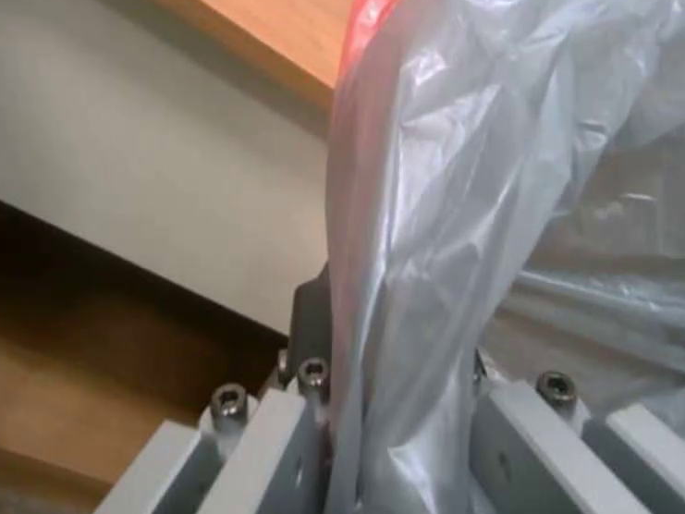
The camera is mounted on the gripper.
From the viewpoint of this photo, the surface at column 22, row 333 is 0.49 metres away.
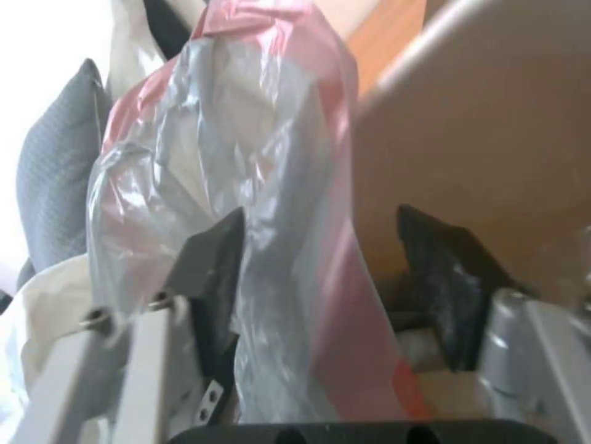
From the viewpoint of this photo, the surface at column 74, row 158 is 0.56 metres away.
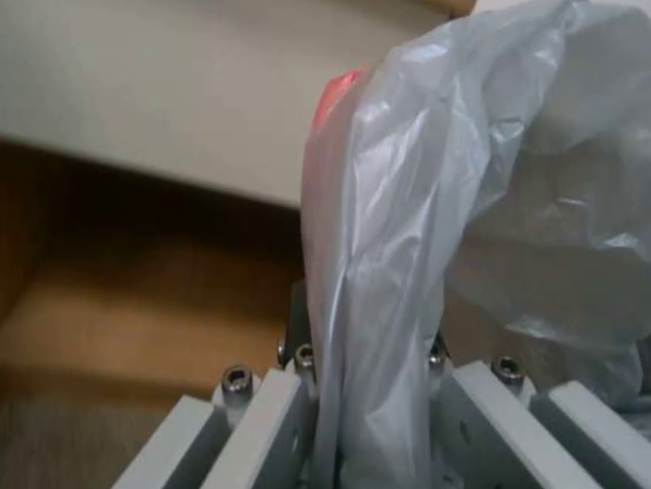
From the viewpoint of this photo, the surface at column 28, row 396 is 0.43 metres away.
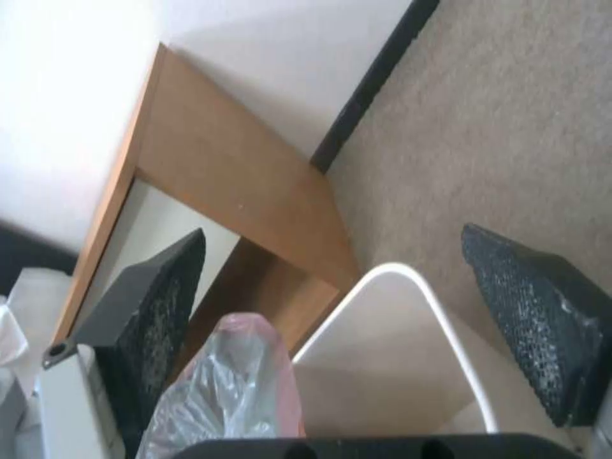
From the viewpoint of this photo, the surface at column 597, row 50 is 0.42 metres away.
